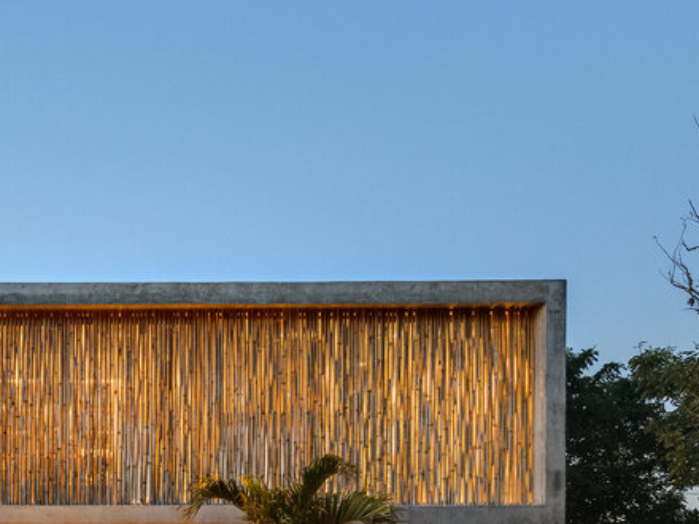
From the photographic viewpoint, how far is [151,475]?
1502 cm

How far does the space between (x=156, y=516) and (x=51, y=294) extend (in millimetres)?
2576

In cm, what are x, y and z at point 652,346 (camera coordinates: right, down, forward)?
(450, 127, 2108)

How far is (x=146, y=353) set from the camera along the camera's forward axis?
15.2 metres

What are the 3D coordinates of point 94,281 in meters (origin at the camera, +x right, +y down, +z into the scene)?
(-2.69, 0.22, 15.12)

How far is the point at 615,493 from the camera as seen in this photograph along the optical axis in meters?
25.2

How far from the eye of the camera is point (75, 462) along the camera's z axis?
15066mm

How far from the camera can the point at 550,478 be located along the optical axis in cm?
1480

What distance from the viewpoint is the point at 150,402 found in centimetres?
1517

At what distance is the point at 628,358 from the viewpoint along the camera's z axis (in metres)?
22.8

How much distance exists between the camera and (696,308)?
783 inches

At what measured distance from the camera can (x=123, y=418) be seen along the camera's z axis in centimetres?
1513

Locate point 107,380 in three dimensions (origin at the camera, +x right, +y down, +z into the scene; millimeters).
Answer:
(-2578, 1266, 15190)
